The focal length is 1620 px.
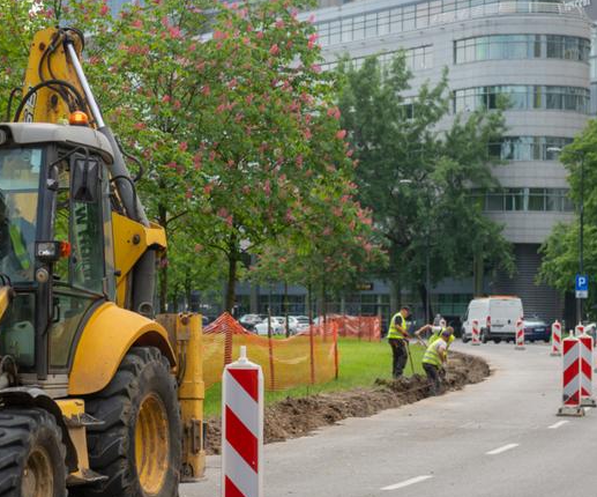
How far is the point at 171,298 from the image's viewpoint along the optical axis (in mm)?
64613

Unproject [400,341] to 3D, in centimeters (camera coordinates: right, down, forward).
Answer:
(224, 205, 3622)

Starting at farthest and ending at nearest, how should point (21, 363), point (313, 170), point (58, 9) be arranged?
point (313, 170) → point (58, 9) → point (21, 363)

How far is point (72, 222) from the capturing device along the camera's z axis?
1153 cm

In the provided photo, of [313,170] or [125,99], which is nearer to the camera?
[125,99]

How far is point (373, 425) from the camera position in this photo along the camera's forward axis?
25935 mm

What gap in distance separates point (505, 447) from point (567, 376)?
23.8 feet

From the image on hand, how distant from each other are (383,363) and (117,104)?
1873cm

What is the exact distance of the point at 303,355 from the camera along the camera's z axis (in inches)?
1349

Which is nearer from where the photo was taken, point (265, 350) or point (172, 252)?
point (265, 350)

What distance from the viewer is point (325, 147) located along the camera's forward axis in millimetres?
34210

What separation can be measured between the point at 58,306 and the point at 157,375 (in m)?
1.08

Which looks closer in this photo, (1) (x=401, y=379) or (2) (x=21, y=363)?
(2) (x=21, y=363)

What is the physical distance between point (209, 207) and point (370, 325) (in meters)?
46.4

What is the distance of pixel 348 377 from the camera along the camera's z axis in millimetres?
36280

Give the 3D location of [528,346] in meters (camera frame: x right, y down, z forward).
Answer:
(11.05, 4.69, 79.18)

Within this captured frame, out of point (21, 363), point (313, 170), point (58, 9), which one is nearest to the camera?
point (21, 363)

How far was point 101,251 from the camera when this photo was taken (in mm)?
12018

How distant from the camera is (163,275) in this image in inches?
1324

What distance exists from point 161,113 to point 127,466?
19.1m

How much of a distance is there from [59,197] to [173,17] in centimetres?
2222

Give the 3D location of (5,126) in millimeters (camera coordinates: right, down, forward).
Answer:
(-1994, -827, 10953)

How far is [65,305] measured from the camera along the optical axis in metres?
11.4
